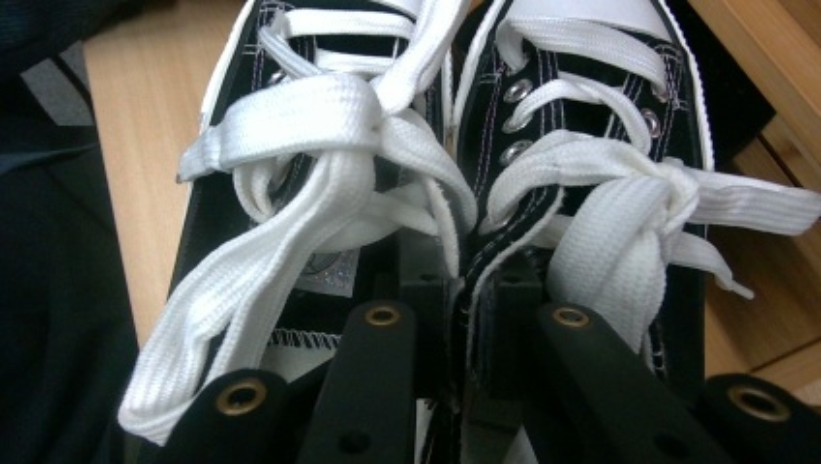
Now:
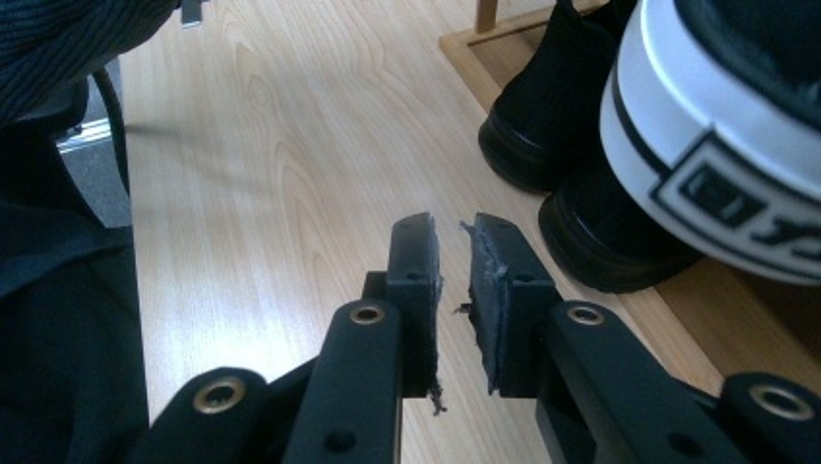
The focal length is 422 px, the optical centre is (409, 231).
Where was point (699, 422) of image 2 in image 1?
on the gripper
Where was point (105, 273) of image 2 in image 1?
[67, 179]
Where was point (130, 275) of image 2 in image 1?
[93, 182]
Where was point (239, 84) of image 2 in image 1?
out of view
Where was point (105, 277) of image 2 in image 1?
[67, 183]
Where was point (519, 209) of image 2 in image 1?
hidden
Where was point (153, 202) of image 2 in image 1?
[114, 110]
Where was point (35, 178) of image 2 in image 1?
out of view
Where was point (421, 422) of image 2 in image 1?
hidden
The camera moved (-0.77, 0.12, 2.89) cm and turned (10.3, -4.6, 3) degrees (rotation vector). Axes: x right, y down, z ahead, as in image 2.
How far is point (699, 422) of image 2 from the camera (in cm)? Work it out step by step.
In image 1: it moves with the camera, so can't triangulate
Depth by eye ≈ 5.0 cm
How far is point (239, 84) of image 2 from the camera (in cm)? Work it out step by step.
In image 1: out of view, so can't triangulate
Depth by eye ≈ 40.4 cm
